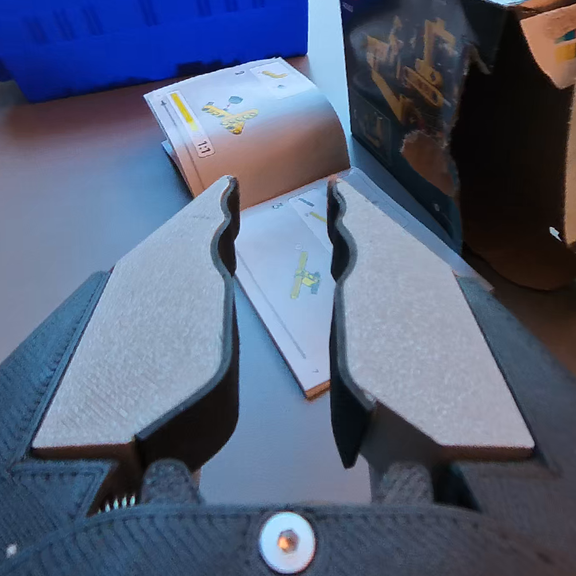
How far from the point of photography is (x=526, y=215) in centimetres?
24.3

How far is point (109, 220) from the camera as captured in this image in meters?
0.284

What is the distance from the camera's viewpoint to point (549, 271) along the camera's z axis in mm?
219

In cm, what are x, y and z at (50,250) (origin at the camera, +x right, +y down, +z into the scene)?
(-14.0, -2.5, 27.2)

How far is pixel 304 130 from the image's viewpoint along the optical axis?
0.270 metres

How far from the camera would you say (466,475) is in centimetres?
6.4

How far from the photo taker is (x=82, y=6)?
1.114 ft

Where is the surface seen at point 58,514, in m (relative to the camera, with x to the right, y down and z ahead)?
(-0.028, 0.026, 0.060)

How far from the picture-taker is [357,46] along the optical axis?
25.3cm

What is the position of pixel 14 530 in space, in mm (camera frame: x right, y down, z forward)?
(-32, 27, 59)

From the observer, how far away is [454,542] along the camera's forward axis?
0.054m

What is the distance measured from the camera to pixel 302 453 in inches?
7.20
